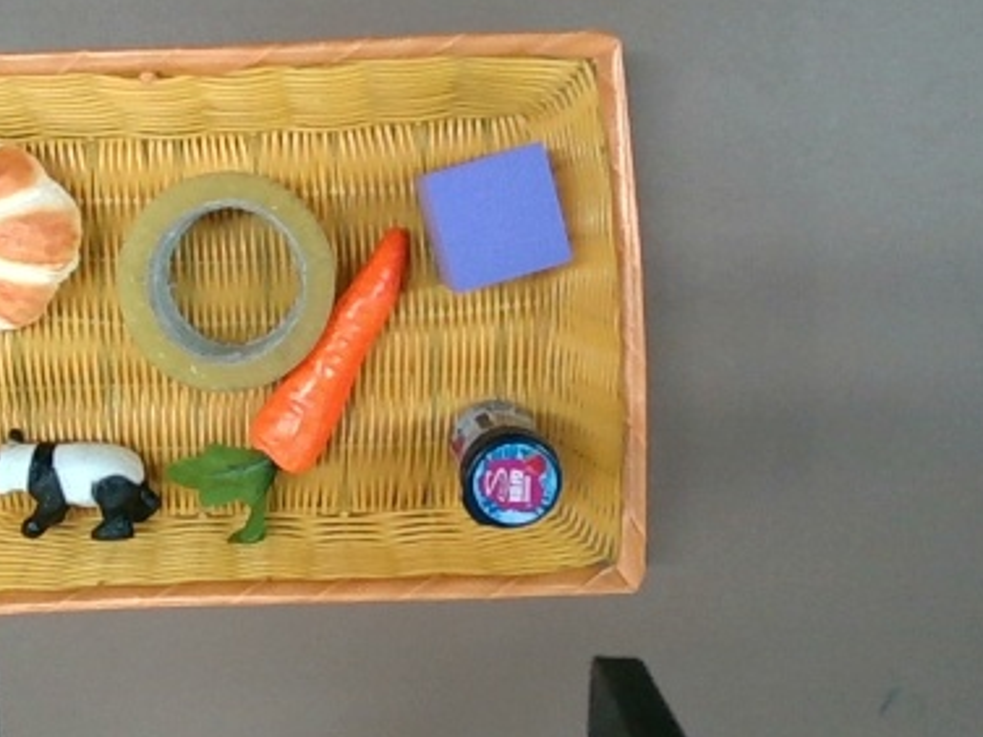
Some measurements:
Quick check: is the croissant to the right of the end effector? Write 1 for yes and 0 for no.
0
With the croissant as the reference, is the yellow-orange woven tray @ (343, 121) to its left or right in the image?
right
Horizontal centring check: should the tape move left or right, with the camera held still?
right
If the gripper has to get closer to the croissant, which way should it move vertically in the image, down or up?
up
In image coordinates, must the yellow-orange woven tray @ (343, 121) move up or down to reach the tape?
down
